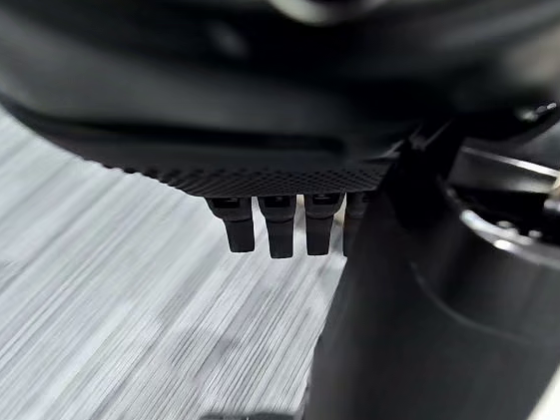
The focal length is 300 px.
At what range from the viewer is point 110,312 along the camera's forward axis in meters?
0.626

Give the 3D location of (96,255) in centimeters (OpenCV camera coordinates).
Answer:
(-39.2, 10.0, 67.2)

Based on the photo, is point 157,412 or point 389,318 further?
point 157,412

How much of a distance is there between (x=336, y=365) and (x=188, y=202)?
26.84 inches

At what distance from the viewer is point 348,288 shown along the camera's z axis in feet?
0.243

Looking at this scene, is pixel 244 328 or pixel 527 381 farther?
pixel 244 328

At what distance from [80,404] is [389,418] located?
71.0cm

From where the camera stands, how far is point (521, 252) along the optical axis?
0.044 meters

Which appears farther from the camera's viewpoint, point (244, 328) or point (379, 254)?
point (244, 328)

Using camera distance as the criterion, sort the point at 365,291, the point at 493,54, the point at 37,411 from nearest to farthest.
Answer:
the point at 493,54 < the point at 365,291 < the point at 37,411

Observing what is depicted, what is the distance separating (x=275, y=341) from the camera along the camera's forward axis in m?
0.610

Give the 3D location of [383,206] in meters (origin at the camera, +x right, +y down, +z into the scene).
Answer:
(0.023, -0.001, 0.065)

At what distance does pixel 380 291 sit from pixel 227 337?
2.007ft

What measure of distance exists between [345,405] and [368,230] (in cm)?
4.4

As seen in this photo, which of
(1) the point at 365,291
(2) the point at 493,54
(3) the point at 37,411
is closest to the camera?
(2) the point at 493,54

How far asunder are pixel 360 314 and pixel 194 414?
0.632 m

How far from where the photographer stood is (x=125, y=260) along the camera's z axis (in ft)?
2.194

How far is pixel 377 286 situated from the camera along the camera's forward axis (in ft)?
0.210

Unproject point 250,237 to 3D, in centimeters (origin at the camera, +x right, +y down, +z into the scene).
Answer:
(-1.6, 1.5, 16.3)

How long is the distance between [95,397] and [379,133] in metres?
0.724

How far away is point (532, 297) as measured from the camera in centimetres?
4.5

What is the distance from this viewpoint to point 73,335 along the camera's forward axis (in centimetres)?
60.9

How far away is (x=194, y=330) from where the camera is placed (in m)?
0.614
